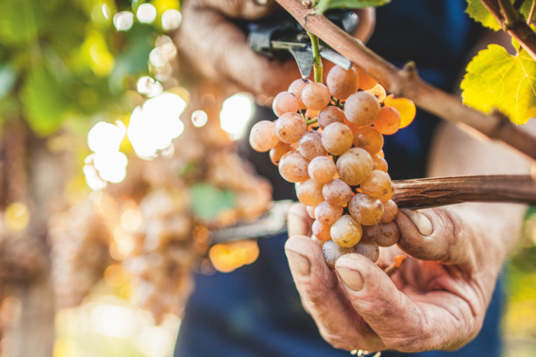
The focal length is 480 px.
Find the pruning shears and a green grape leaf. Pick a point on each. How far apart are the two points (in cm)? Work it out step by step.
Pruning shears: at (297, 39), depth: about 23.2 cm
Green grape leaf: at (517, 80), depth: about 22.8 cm
Difference in the image plane: about 10.6 cm
Depth difference = 23.2 - 22.8 = 0.4 cm
Total distance = sqrt(difference in the image plane^2 + depth difference^2) = sqrt(10.6^2 + 0.4^2) = 10.6 cm
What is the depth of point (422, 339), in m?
0.210
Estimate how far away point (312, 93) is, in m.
0.197
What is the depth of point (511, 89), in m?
0.231
